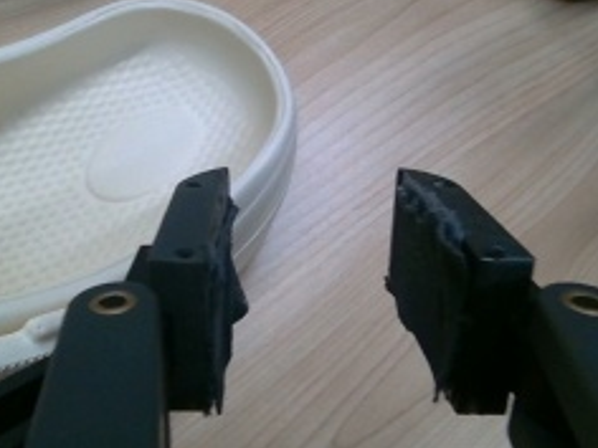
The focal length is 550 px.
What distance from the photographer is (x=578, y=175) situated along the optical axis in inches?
9.91

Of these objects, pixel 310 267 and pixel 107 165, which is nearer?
pixel 107 165

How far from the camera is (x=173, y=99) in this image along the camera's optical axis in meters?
0.175

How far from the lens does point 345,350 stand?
193 millimetres

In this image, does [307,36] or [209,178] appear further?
[307,36]

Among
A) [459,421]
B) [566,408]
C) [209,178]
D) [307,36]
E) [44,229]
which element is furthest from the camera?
[307,36]

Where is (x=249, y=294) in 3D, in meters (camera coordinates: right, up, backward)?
(-0.018, -0.024, -0.191)

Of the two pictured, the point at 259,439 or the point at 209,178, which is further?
the point at 259,439

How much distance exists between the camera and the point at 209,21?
0.171 meters

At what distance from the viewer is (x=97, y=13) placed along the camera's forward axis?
15.6cm

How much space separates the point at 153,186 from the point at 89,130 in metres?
0.026

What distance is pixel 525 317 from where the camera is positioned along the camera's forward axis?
0.259 feet

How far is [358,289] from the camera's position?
0.203m

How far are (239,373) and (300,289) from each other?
0.036 metres

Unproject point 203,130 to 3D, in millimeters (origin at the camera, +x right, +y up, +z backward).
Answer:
(-31, 30, -174)

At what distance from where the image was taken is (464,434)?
0.192 meters

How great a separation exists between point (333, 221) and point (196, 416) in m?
0.085

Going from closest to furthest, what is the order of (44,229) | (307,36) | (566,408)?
1. (566,408)
2. (44,229)
3. (307,36)

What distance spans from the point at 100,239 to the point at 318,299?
79 millimetres

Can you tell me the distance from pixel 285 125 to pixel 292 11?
0.362ft

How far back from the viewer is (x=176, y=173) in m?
0.169

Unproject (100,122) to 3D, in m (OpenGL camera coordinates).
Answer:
(-0.062, 0.032, -0.167)

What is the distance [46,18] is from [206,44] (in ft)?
0.280
